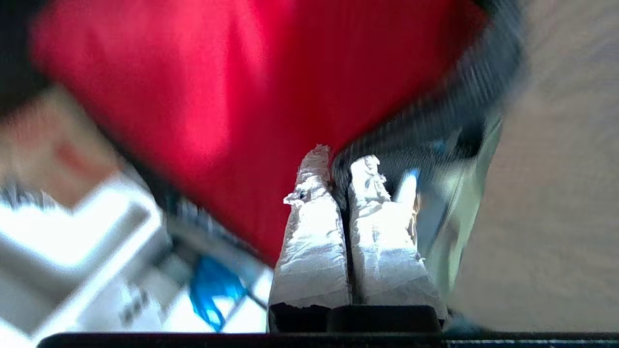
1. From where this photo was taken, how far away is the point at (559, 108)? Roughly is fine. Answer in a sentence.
Its depth is about 21 cm.
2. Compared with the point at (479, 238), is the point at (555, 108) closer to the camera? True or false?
True
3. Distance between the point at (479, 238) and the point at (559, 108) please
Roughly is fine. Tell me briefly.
Roughly 17 cm in a straight line.
